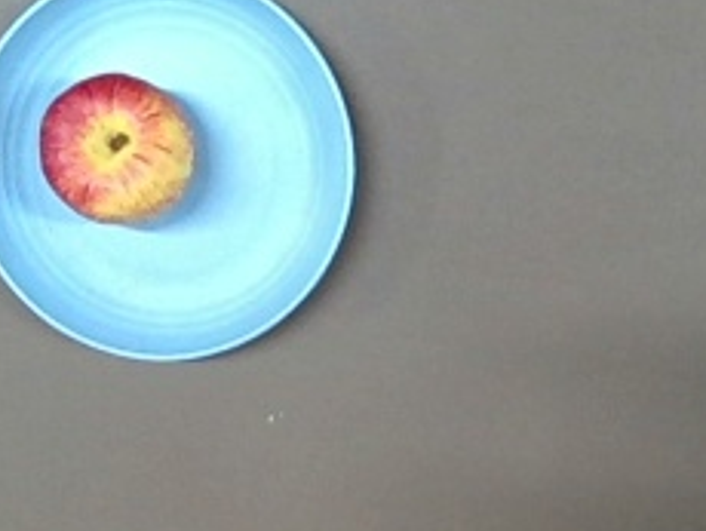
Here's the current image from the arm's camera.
- If the robot turned its wrist camera as little as possible so that the blue plate at pixel (x=188, y=286) just slipped out of view, would it turn right or left?
= right
- Where would you grab the blue plate at pixel (x=188, y=286), its right or left side, to pull it in toward the middle of the image?
= right
